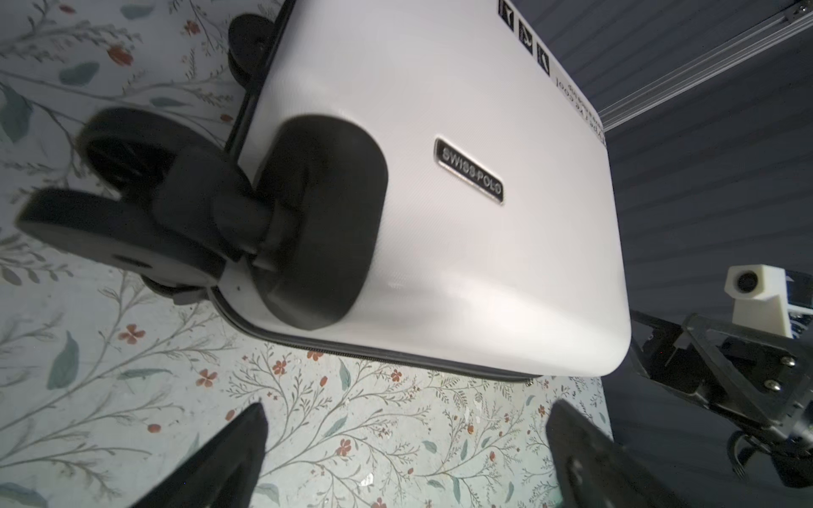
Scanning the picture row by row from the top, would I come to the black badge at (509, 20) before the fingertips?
yes
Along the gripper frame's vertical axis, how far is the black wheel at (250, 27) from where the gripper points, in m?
up: 0.150 m
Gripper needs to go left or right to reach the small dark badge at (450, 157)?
right
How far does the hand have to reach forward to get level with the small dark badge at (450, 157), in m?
~0.097 m
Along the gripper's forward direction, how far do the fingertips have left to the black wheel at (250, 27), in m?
~0.289 m
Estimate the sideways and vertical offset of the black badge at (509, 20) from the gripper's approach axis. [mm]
right: 91 mm; up: 146 mm
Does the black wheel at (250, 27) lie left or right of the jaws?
left
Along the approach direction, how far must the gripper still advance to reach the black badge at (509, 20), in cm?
~23.7 cm
